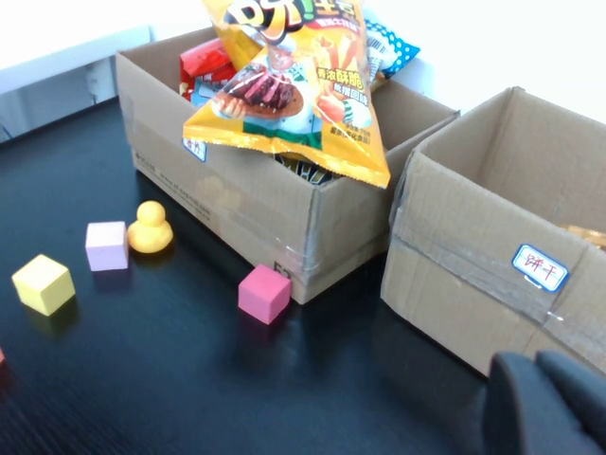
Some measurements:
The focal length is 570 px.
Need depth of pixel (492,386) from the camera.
Maybe 11.4 centimetres.
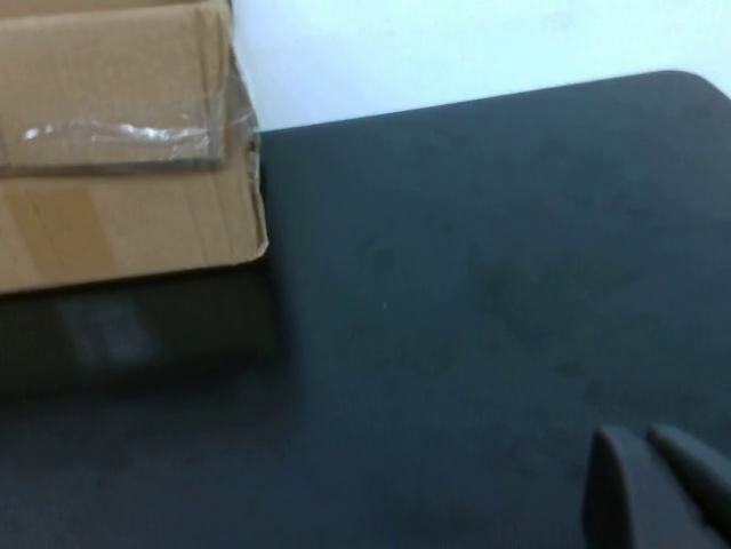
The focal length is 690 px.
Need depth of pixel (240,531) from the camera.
Maybe 33.8 centimetres.
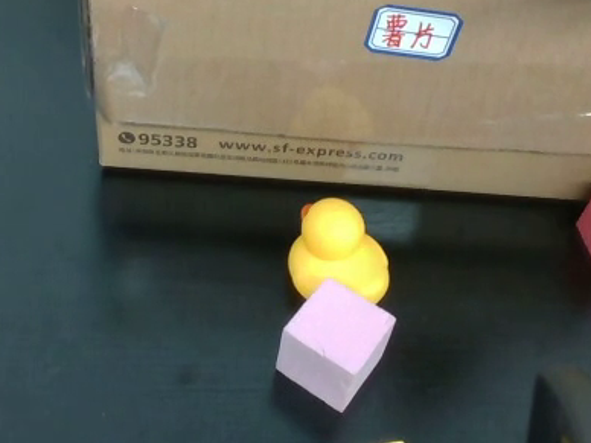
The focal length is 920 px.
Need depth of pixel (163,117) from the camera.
Maybe 45.7 centimetres.
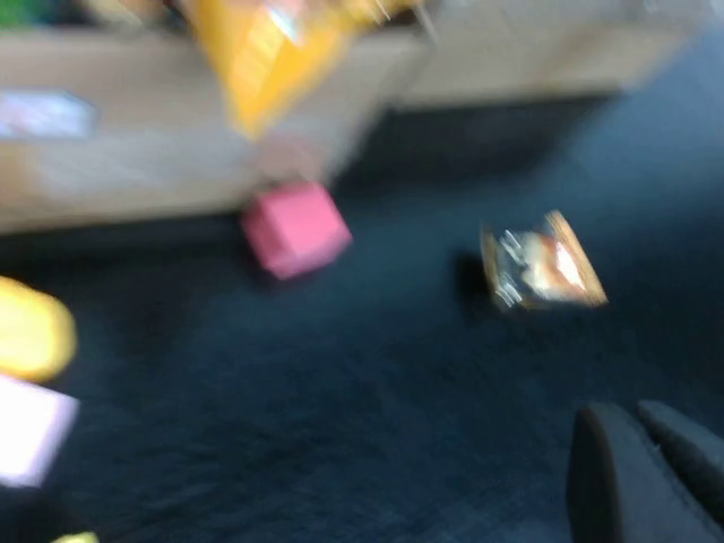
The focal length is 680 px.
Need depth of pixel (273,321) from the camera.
Maybe 39.4 centimetres.
